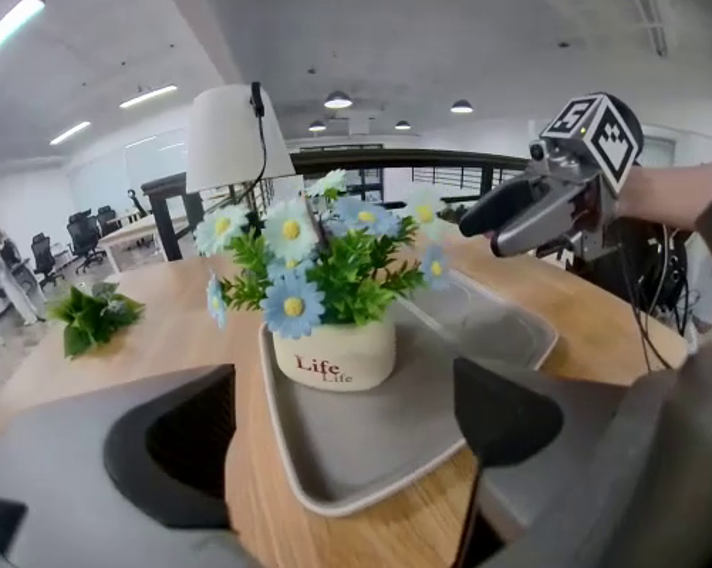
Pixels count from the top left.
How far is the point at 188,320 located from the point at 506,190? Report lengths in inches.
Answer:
Approximately 19.4 in.
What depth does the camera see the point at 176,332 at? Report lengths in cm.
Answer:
It's 27.2 cm away.
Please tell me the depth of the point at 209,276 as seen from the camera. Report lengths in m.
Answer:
Approximately 0.434 m.
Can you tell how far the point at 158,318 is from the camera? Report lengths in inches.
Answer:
The point at 158,318 sits about 11.6 in away.
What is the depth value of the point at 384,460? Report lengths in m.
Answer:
Estimated at 0.144 m.
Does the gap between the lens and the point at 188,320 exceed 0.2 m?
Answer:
Yes
